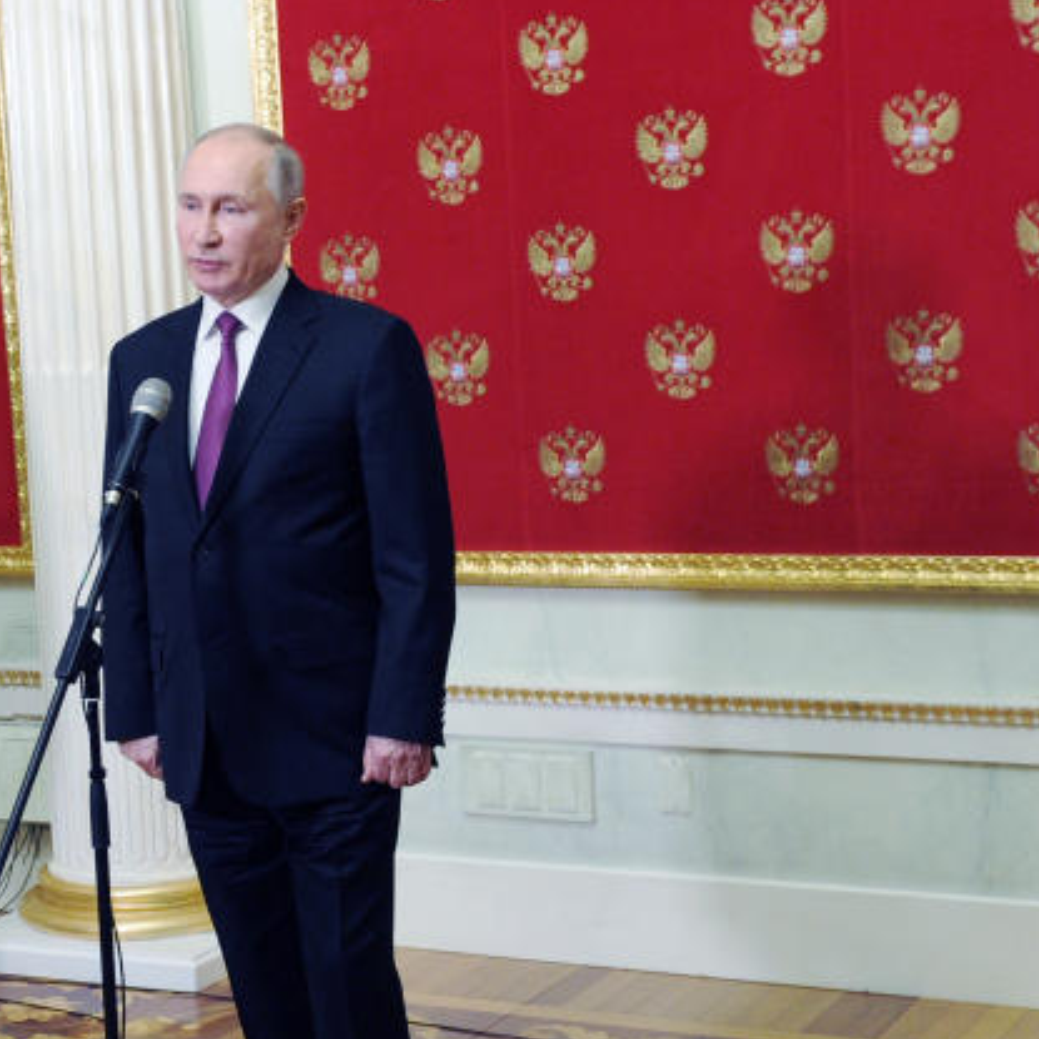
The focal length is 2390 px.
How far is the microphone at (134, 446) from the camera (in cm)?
272.9
